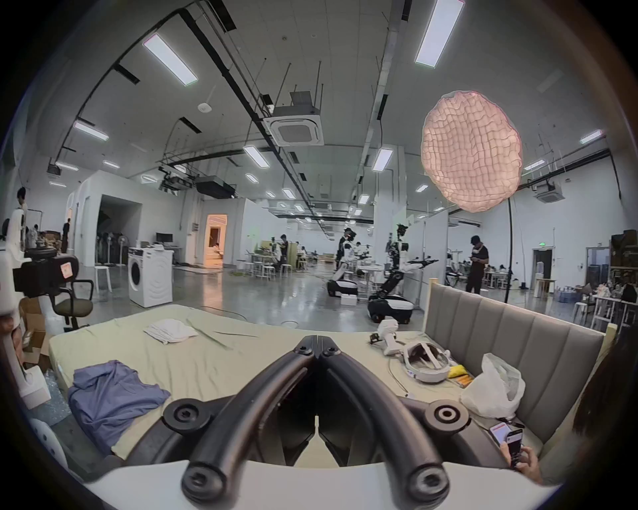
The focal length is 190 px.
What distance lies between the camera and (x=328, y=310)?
3230 millimetres

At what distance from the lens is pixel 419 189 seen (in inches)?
319.77

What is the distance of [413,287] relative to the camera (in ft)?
12.307

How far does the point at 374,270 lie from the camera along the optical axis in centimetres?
389.7

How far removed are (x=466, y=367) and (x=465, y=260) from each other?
1150.1 centimetres

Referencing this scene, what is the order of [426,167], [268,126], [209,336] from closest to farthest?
[209,336], [426,167], [268,126]

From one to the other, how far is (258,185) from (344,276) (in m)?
6.220

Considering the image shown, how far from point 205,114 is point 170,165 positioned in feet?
7.057

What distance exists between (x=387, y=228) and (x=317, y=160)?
4.282 meters

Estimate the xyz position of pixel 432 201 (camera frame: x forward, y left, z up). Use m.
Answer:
(8.824, -6.149, 2.961)

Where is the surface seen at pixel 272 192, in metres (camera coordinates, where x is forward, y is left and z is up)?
(8.298, 2.158, 2.915)

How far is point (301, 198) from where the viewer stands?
8532mm

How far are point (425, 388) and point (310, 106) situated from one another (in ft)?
13.021

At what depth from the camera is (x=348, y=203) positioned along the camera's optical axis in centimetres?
872.4

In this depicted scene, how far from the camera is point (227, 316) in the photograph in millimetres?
2418

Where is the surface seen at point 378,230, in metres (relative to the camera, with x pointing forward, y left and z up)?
(6.311, -2.055, 0.851)

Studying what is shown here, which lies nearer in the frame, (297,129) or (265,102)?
(297,129)

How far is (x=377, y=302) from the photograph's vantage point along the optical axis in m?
2.708

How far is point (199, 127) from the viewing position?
4925mm

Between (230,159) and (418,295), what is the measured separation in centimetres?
874.2

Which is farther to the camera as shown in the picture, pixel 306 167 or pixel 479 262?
pixel 306 167

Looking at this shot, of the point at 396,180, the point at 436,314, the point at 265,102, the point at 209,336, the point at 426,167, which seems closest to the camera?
the point at 209,336

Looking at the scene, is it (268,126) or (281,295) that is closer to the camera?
(268,126)
